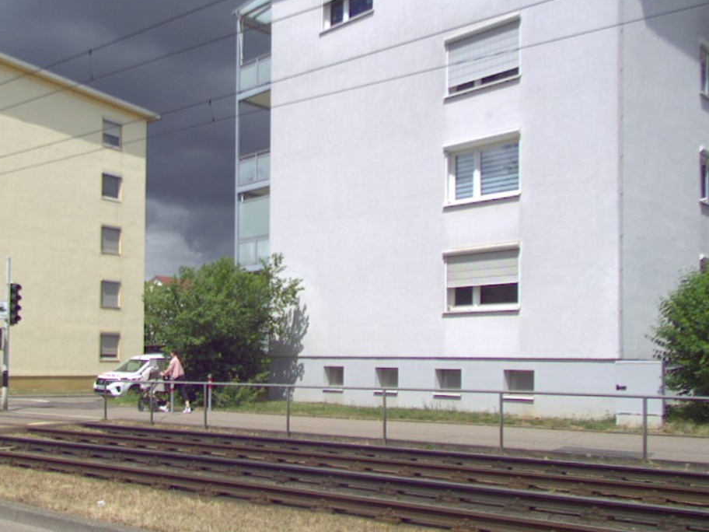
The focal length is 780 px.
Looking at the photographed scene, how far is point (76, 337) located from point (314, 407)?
1855cm

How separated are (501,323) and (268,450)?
28.4 ft

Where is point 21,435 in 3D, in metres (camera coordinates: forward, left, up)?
(14.33, 6.58, -3.24)

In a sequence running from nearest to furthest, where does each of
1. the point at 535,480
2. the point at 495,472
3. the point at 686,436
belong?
the point at 535,480 < the point at 495,472 < the point at 686,436

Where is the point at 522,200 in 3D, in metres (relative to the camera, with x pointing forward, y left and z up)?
(19.06, -3.71, 1.41)

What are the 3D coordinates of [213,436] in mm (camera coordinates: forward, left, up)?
(15093, 2791, -3295)

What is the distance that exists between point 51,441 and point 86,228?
23957mm

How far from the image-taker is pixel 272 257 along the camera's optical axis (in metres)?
22.0

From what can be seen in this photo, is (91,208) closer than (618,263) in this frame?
No

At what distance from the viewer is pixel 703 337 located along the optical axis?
52.0ft

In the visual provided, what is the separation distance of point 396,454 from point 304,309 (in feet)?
35.6

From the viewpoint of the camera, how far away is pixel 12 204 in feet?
108

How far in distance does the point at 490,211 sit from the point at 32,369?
2283 centimetres

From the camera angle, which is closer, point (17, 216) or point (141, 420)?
point (141, 420)

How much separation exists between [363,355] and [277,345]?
10.9 feet

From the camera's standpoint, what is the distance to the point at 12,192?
1292 inches

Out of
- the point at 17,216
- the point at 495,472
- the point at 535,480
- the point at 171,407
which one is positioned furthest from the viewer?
the point at 17,216

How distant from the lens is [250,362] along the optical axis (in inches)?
864

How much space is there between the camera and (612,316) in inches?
690

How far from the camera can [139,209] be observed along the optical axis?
39451 mm

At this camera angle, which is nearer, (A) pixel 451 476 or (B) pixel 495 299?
(A) pixel 451 476

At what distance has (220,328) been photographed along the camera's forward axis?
20521 mm

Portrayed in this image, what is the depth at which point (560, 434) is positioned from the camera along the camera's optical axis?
1528 cm
